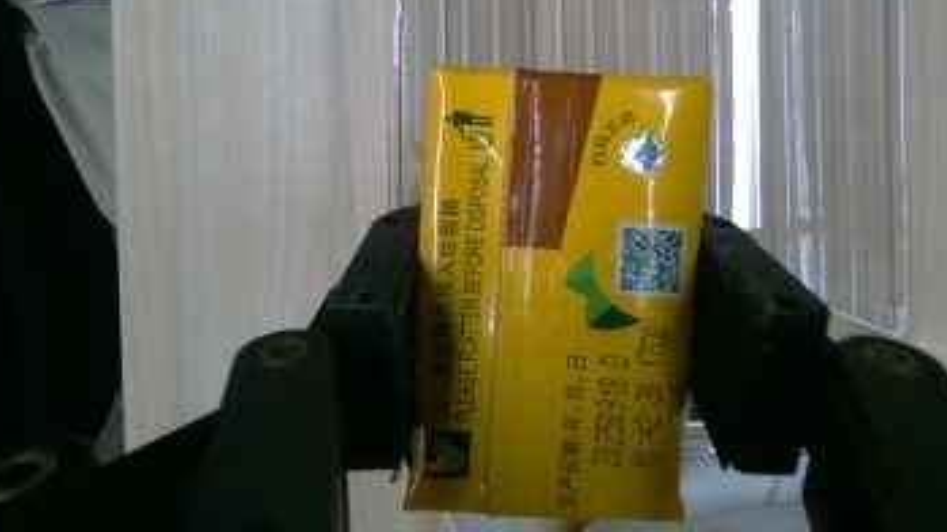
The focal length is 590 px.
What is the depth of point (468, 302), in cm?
7.2
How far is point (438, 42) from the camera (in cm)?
19.5
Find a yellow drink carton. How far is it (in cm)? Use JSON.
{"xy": [560, 289], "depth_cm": 7.0}
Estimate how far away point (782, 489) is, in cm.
16.2
